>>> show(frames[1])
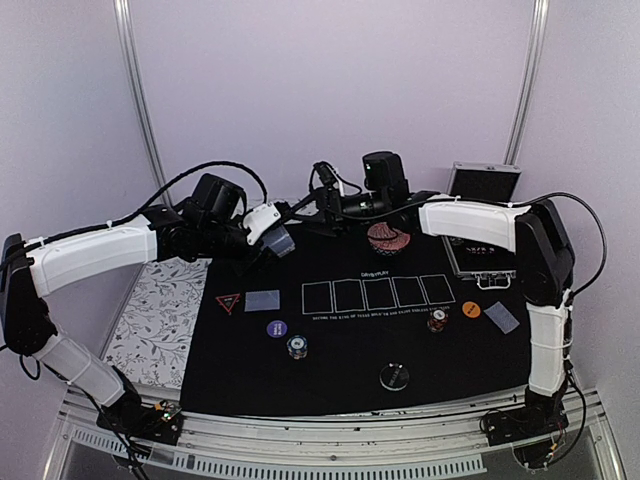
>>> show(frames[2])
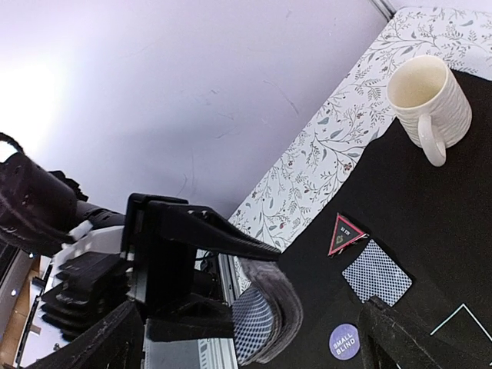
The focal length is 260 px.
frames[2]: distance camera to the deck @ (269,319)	11.7 cm.
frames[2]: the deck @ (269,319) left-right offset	Right 1.0 cm.
